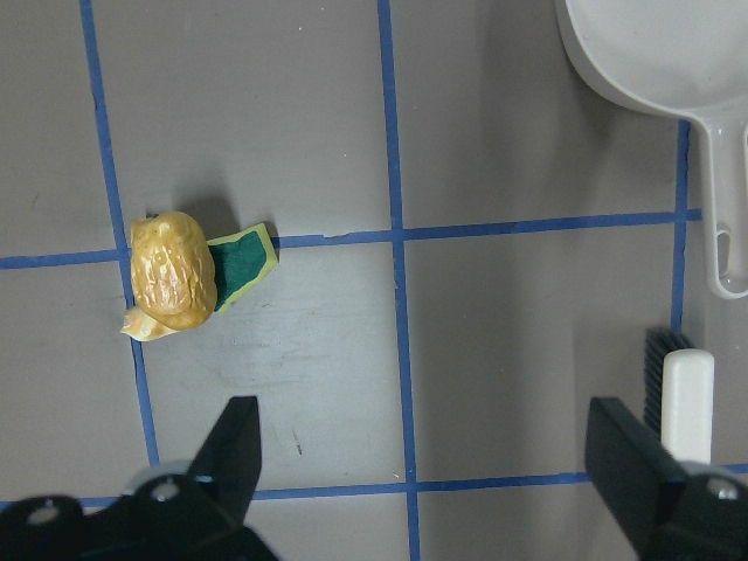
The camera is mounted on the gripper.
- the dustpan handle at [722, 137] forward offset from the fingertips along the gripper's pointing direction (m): 0.25
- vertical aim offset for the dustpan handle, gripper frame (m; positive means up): +0.09
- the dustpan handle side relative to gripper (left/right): right
